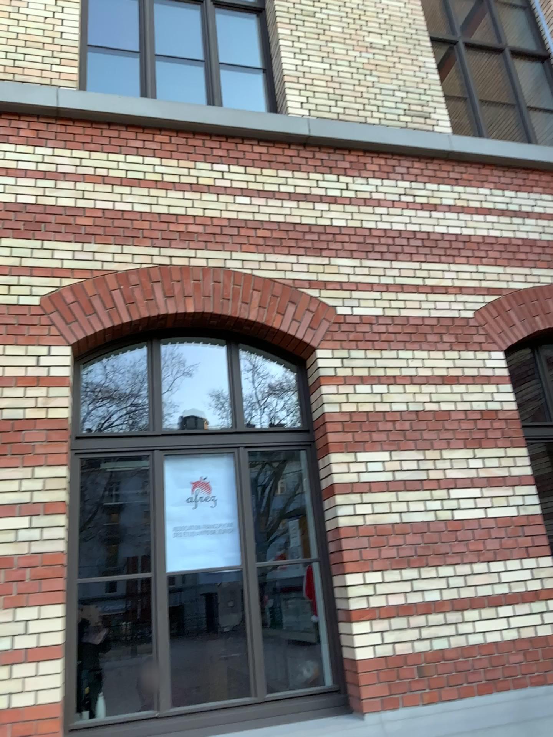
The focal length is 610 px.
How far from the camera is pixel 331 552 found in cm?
407

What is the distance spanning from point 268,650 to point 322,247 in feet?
9.50

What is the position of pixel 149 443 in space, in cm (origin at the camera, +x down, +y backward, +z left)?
(55, -409, 84)

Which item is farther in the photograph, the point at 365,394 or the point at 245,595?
the point at 365,394

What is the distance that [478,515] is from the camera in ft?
14.0

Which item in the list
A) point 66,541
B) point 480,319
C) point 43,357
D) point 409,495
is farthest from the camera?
point 480,319

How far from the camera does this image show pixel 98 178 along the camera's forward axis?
4477 mm

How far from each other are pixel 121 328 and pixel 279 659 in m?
2.40

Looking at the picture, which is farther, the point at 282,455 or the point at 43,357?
the point at 282,455

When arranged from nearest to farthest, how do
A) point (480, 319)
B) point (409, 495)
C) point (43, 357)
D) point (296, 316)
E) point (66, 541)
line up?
point (66, 541) < point (43, 357) < point (409, 495) < point (296, 316) < point (480, 319)

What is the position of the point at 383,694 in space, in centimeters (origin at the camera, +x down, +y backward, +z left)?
(201, -369, -65)

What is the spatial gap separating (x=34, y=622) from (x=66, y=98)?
3654 mm

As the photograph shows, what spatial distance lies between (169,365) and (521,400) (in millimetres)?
2627

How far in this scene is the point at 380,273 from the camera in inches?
189

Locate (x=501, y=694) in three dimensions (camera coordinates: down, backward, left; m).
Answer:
(2.10, -3.85, -1.42)

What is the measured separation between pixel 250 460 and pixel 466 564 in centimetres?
161

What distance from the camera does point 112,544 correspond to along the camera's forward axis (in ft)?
12.7

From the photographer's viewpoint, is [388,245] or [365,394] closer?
[365,394]

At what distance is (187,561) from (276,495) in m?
0.75

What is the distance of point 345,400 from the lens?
170 inches

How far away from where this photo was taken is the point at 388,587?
3939 mm

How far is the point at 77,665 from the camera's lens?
343cm

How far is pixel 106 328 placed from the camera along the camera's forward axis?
13.5ft
